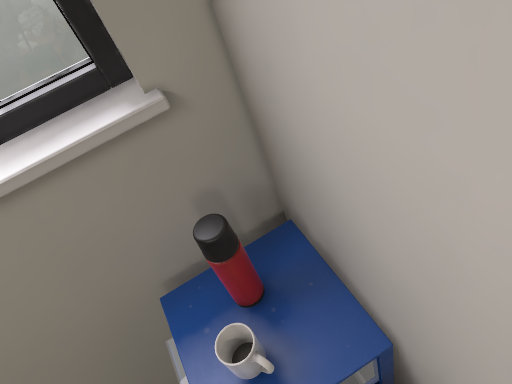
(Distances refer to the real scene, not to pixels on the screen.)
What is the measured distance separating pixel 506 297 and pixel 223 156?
636 millimetres

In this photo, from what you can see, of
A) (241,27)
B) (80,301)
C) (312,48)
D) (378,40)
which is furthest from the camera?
(80,301)

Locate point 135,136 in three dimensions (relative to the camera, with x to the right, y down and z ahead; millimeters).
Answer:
(-237, -109, 741)

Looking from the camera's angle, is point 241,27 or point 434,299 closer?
point 434,299

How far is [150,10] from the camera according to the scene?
0.623 m

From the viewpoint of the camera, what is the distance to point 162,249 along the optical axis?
3.123 feet

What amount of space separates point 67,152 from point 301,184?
0.435 m

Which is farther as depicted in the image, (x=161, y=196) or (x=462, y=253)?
(x=161, y=196)

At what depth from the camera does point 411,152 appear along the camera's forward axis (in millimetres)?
348

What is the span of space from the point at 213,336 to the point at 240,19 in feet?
2.102

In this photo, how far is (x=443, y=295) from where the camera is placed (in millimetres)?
444

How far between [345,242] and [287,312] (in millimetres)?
235

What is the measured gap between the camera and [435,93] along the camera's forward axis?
280 mm

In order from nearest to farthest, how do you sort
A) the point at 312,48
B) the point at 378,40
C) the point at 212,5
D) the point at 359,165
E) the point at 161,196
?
the point at 378,40 < the point at 312,48 < the point at 359,165 < the point at 212,5 < the point at 161,196

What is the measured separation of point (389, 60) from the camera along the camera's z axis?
12.11 inches

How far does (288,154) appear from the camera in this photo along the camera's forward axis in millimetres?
726

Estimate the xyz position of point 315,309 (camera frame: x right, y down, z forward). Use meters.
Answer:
(0.128, 0.253, 0.809)

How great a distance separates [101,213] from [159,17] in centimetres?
41.8

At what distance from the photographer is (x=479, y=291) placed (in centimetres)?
36.9

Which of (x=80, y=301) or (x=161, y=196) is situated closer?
(x=161, y=196)

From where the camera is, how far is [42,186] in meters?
0.714

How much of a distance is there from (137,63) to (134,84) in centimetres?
8.3

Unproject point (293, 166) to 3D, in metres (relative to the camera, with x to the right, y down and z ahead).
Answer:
(0.074, -0.050, 0.739)
